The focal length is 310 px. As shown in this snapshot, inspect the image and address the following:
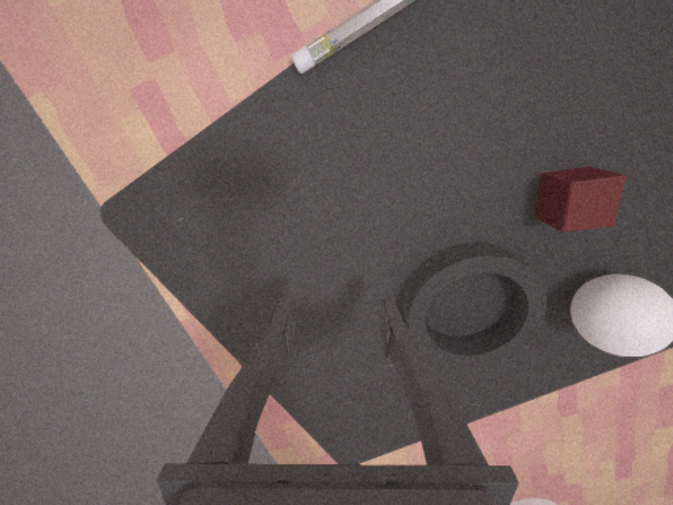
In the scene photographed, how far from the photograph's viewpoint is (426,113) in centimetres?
19.9

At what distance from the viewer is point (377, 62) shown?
0.188 meters

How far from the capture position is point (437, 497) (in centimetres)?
9.1

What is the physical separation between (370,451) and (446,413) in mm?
270

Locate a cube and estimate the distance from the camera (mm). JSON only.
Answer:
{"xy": [579, 199], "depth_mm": 190}

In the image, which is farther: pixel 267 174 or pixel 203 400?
pixel 203 400

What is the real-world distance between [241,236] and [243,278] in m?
0.036

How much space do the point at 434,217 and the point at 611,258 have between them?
0.145 metres

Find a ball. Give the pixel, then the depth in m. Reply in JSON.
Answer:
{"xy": [623, 314], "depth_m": 0.206}

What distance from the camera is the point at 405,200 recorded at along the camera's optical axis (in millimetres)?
223

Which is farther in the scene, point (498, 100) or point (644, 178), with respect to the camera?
point (644, 178)

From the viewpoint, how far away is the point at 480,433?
33.2cm

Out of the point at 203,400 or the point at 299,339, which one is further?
the point at 203,400

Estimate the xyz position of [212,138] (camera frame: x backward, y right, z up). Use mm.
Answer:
(-206, -81, 75)

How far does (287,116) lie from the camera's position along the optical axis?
200 mm

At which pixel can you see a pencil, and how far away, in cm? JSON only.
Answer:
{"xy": [346, 32], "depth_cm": 17.3}

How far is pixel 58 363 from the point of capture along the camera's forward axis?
1.191 metres

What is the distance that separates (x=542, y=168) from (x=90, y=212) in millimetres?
1139

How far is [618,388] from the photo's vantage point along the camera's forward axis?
30.4 cm

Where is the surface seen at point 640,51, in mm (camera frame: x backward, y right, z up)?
(-185, 179, 118)
